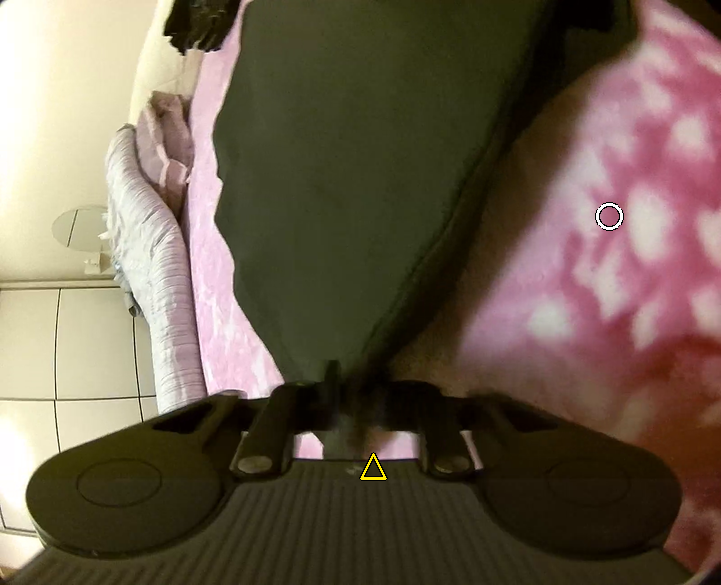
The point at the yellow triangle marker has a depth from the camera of 62 mm.
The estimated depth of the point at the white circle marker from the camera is 73 mm.
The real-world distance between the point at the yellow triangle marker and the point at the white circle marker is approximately 88 mm.
